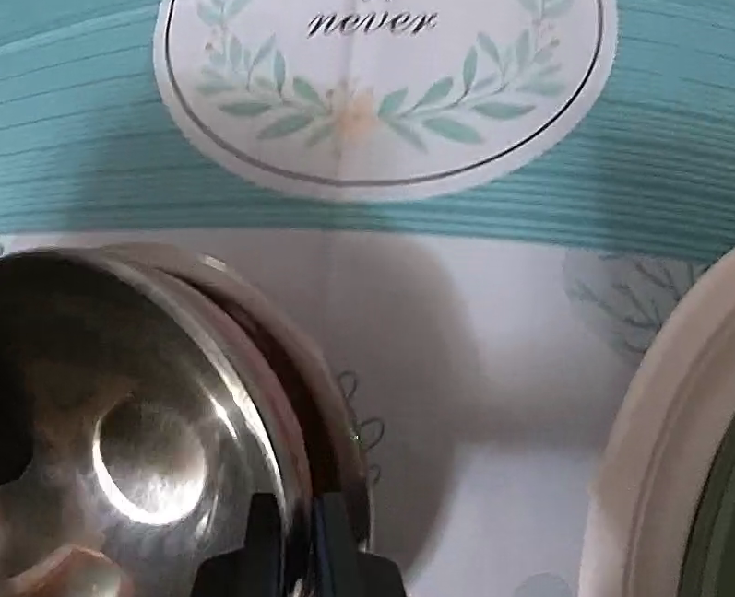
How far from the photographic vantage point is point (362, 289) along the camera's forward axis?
0.19 m

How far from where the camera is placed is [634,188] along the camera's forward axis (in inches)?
7.29

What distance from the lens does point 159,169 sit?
0.21m

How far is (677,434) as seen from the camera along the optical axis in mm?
153

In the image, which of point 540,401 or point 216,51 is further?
point 216,51

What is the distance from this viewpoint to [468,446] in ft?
0.58

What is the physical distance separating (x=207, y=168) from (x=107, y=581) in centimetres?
15.5

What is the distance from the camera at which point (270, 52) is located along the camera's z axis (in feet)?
0.72

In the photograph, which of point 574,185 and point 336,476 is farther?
point 574,185

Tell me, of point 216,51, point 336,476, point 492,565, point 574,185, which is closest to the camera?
point 336,476

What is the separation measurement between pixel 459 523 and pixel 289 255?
0.11 metres

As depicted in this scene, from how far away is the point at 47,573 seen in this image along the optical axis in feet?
0.44

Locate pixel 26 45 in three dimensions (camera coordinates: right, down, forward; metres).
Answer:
(-0.181, -0.148, 0.249)

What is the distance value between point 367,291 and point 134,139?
0.12 meters

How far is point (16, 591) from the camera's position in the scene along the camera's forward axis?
12.8cm

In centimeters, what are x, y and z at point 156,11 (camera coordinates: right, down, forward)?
(-9.6, -14.3, 23.5)

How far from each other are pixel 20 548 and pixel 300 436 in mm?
102

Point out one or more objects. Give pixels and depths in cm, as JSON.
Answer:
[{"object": "white plate", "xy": [660, 392], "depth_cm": 15.3}]
